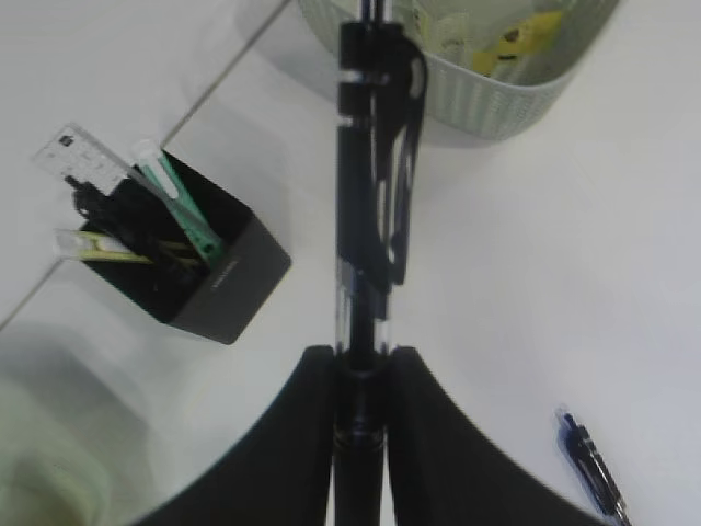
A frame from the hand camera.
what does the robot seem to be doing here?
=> picking up and moving a pen
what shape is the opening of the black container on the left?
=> roughly square
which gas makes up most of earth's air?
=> nitrogen
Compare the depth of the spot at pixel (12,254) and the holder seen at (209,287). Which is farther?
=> the spot at pixel (12,254)
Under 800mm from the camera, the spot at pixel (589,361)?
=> yes
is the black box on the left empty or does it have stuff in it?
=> it has stuff in it
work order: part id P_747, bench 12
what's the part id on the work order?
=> P_747
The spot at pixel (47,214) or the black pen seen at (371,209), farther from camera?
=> the spot at pixel (47,214)
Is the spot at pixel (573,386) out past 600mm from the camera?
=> no
